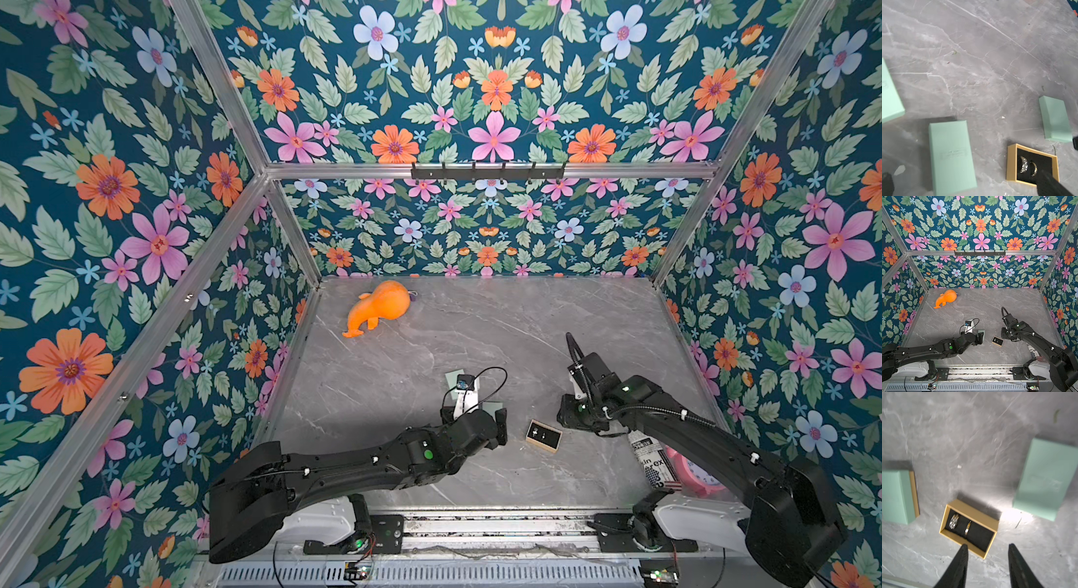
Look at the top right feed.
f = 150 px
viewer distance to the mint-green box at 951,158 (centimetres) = 18.3
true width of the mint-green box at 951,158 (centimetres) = 5.1
